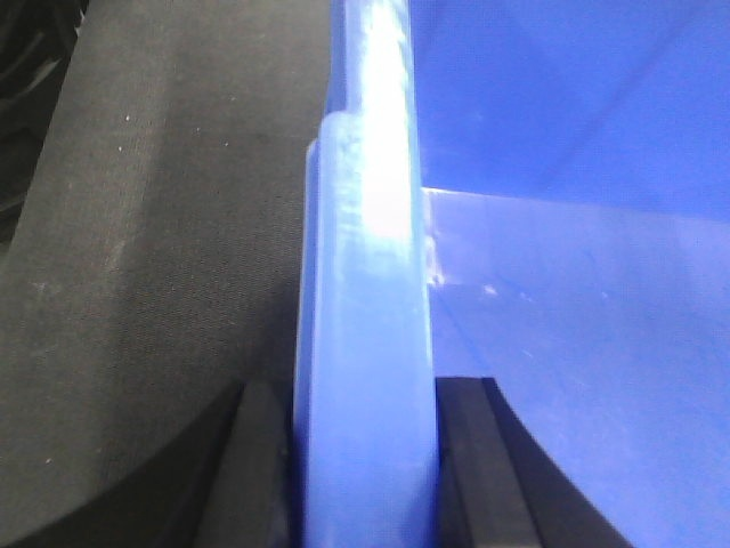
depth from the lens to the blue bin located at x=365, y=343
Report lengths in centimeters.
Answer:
Approx. 8.9 cm
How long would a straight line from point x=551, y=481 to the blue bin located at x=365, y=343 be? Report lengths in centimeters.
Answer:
Approx. 3.2 cm
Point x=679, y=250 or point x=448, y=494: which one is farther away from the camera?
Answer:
Point x=679, y=250
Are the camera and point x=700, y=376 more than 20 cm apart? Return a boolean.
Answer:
True
